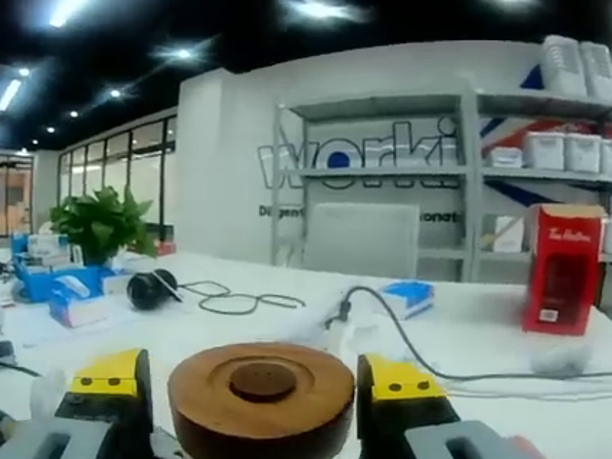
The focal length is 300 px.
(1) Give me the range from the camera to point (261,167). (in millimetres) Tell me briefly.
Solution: Point (261,167) lies at roughly 3163mm from the camera.
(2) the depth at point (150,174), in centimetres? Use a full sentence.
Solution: From where the picture was taken, point (150,174) is about 436.1cm away.
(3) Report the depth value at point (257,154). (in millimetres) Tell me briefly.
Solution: The estimated depth of point (257,154) from the camera is 3171mm.
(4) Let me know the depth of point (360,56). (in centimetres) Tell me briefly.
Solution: Measured from the camera, point (360,56) is 264.8cm away.
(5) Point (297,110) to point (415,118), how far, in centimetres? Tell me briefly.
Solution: The Euclidean distance from point (297,110) to point (415,118) measures 106.7cm.
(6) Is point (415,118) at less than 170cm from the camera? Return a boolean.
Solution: False
